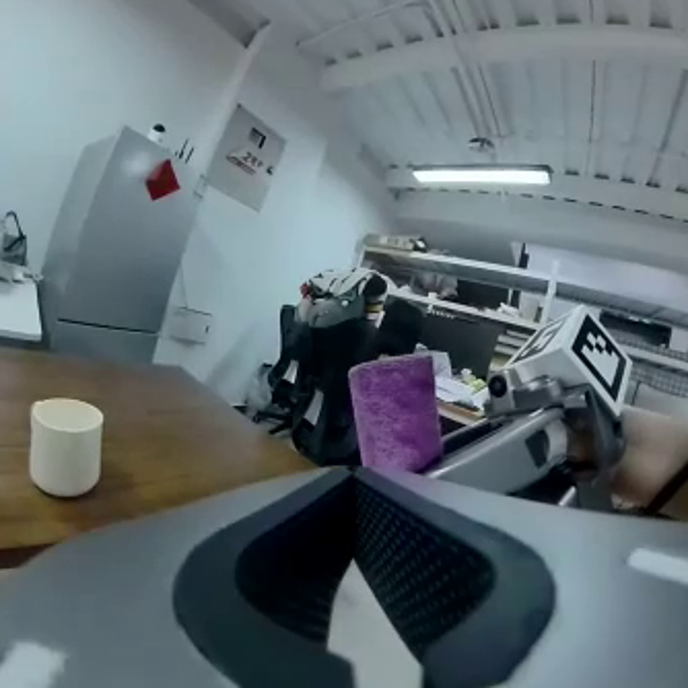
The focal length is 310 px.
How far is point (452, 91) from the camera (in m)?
2.125
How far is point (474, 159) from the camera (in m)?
2.925
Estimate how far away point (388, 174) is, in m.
3.677
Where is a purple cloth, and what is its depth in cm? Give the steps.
Location: (394, 402)
Endpoints: (354, 422), (436, 411)
Span in pixels = √((436 - 354)² + (422 - 411)²) = 83 px
Physical span ≈ 4.6 cm
Distance = focal length × physical span / span in pixels = 310 × 4.6 / 83 = 17.2 cm
